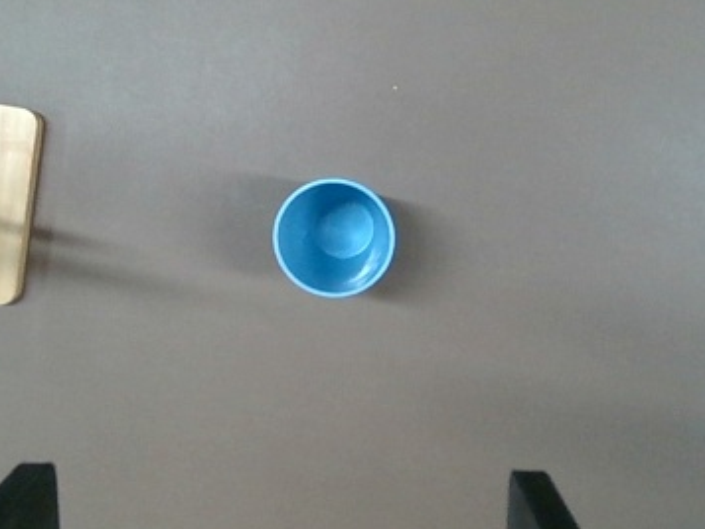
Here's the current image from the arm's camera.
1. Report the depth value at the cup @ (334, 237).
The depth is 59.9 cm.
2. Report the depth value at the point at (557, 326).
The depth is 60.7 cm.
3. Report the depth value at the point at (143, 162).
The depth is 60.4 cm.
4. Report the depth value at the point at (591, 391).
The depth is 61.2 cm.
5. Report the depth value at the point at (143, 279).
The depth is 61.5 cm.
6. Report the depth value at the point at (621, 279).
The depth is 60.0 cm.
